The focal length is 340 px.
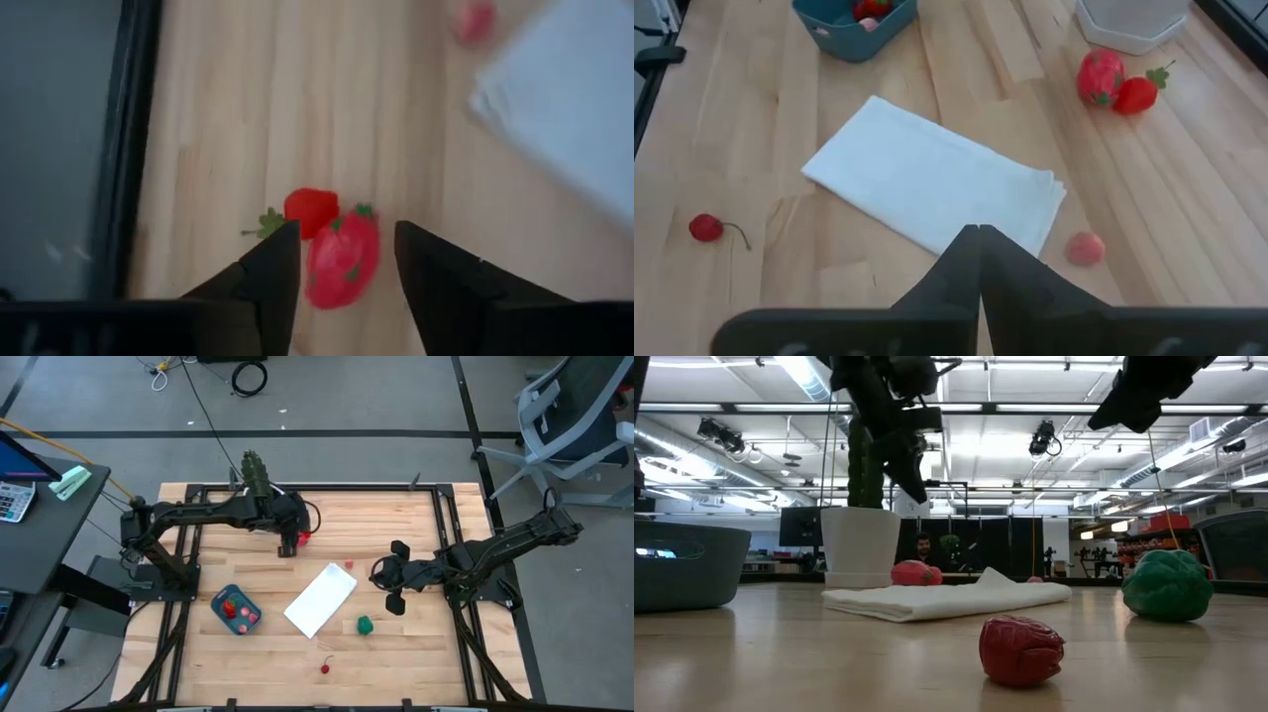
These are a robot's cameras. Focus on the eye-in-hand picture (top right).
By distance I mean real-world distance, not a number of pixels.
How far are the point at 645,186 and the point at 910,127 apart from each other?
0.276m

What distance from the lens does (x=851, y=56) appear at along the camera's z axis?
41.2 centimetres

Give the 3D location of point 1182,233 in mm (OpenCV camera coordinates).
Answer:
(208, 50, 298)

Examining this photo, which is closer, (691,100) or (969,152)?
(969,152)

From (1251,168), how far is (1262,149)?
30 mm

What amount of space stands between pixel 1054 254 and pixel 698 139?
395 mm

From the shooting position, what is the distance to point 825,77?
412mm

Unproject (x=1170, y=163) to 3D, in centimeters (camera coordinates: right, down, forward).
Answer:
(22.1, -1.5, 33.5)

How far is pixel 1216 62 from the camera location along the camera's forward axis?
405 mm

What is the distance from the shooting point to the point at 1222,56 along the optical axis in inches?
16.15

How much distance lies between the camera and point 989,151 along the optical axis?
0.336 meters

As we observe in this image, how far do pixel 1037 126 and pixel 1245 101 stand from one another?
0.240m

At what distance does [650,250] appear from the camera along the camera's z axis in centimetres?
30.4

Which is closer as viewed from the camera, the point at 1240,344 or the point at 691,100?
the point at 1240,344

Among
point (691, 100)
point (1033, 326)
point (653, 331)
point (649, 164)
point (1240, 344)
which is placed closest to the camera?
point (1240, 344)

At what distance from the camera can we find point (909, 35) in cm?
44.8

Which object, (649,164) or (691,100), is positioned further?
(691,100)

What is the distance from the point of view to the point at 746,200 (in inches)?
12.90

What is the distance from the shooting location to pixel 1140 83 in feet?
1.143

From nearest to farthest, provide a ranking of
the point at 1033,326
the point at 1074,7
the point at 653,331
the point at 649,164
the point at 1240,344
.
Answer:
the point at 1240,344 < the point at 1033,326 < the point at 653,331 < the point at 649,164 < the point at 1074,7

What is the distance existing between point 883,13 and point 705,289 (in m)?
0.379

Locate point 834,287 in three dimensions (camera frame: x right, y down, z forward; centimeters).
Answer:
(-9.8, 9.3, 28.3)

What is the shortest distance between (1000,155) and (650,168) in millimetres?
367
